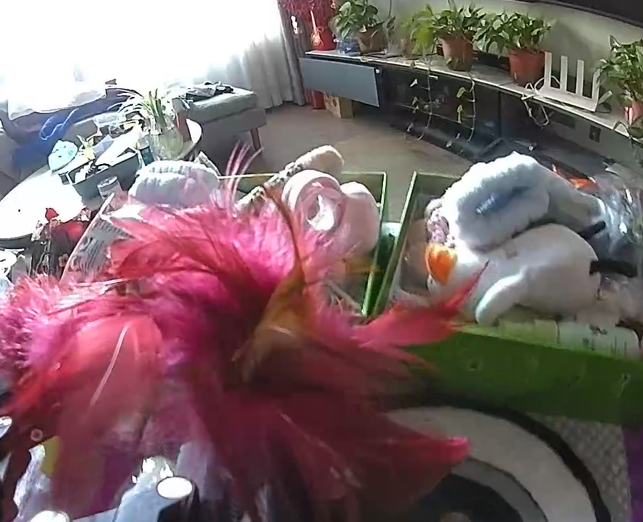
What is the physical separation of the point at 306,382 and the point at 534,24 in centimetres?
159.6

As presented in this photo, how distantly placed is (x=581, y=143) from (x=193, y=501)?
1741 mm

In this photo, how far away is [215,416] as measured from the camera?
0.283 feet

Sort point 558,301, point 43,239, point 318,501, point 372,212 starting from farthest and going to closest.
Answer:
point 43,239 → point 372,212 → point 558,301 → point 318,501

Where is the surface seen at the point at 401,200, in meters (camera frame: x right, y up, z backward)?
(0.304, 0.231, -1.519)

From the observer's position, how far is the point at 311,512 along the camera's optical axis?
0.074 meters

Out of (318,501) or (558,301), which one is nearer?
(318,501)

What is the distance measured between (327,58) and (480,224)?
2.204 m

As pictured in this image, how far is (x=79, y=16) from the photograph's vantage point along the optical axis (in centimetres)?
181.7

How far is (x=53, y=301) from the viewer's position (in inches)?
4.64

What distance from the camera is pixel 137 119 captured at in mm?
1200

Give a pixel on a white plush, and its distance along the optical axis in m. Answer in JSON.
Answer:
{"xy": [521, 264], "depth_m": 0.240}

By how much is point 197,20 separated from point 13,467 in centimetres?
272.3

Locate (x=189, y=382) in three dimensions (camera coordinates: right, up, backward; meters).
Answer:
(-0.031, -0.029, -0.090)

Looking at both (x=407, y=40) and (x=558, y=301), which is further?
(x=407, y=40)

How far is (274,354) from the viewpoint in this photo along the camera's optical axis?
93 millimetres

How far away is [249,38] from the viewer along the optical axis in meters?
2.381

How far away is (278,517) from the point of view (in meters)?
0.075
